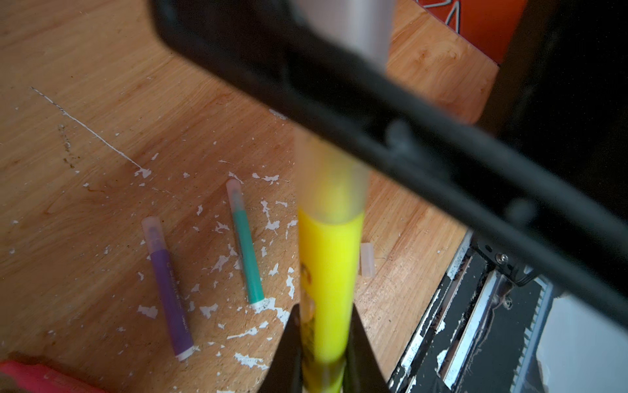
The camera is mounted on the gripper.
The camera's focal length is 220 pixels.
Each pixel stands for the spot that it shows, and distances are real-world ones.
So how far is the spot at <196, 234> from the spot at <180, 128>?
13.1 cm

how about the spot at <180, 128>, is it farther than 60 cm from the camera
no

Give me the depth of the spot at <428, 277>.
27.1 cm

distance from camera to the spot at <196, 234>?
24.5 cm

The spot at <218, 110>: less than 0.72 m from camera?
yes

